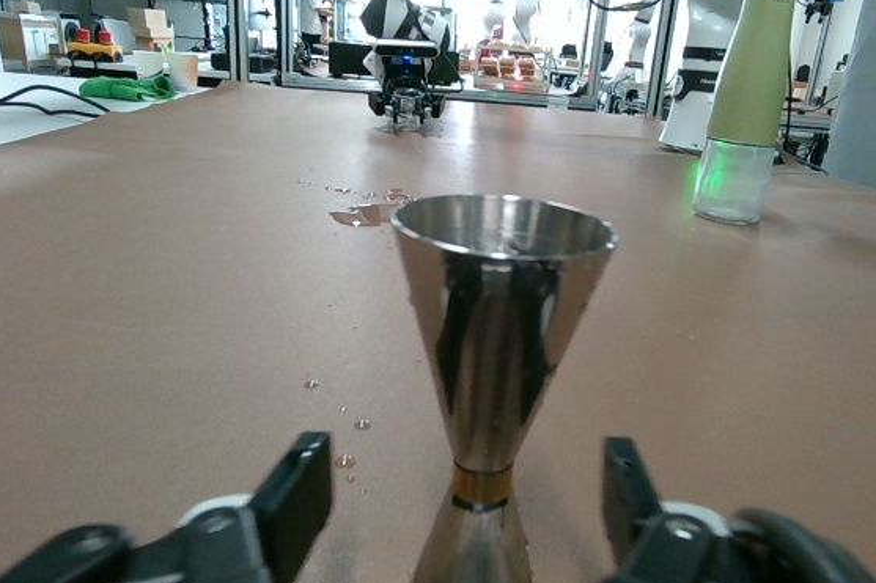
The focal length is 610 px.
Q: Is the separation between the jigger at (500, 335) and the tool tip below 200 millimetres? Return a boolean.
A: true
